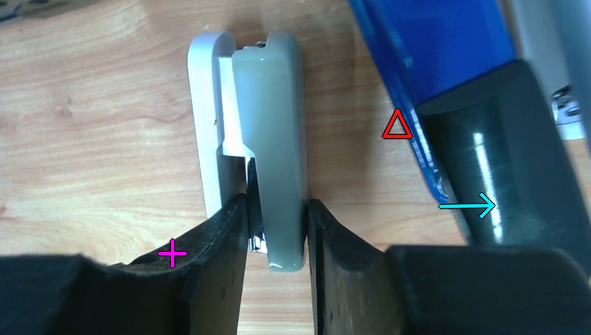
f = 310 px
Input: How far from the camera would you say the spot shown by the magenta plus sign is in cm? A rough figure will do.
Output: 8 cm.
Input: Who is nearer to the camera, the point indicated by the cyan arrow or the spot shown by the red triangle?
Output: The point indicated by the cyan arrow.
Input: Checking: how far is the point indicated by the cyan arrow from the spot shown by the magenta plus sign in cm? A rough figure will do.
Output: 8 cm.
